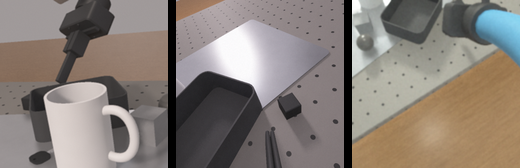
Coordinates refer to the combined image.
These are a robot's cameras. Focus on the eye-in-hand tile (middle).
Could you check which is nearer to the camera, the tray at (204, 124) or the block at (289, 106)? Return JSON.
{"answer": "block"}
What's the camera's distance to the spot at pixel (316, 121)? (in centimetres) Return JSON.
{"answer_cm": 19.3}
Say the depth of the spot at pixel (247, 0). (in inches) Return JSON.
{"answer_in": 22.7}
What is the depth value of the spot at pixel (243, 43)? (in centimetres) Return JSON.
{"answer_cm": 36.3}
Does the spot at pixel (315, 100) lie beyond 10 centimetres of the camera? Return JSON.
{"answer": true}
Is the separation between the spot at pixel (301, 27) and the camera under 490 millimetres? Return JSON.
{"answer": true}
